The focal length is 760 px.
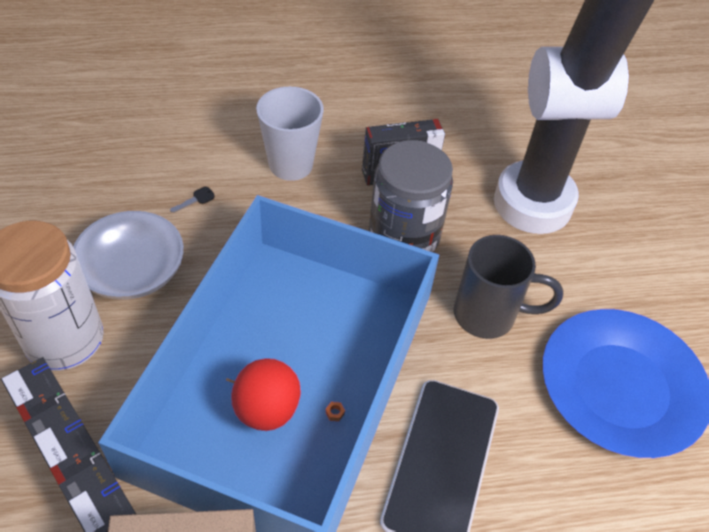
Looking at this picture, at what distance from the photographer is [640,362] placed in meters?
0.783

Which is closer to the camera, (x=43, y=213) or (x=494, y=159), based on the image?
(x=43, y=213)

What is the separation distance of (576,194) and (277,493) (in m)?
0.477

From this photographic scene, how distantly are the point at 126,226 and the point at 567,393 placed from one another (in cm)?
49.7

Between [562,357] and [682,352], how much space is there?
126 mm

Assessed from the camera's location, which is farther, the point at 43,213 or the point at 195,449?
the point at 43,213

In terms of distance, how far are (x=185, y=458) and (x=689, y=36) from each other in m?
0.948

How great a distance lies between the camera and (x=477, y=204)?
910 mm

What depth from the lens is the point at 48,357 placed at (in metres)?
0.718

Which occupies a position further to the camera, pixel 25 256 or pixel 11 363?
pixel 11 363

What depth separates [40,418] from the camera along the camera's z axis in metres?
0.671

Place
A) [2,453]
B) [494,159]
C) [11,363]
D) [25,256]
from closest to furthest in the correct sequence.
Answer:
[25,256] < [2,453] < [11,363] < [494,159]

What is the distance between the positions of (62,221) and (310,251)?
0.285 m

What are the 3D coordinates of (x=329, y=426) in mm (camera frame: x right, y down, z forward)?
(-24, 151, 721)

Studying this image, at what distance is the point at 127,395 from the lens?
2.402ft

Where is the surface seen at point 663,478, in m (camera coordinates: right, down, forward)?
(0.288, 0.198, 0.711)

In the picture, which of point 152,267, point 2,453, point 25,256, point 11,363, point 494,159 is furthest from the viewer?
point 494,159

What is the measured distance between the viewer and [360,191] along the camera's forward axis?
912mm

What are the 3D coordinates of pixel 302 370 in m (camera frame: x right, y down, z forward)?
(-0.051, 0.103, 0.756)

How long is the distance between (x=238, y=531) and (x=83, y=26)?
796 mm

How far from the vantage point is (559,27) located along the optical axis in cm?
113.8

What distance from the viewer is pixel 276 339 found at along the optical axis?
77.6 centimetres

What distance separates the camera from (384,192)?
0.785 meters
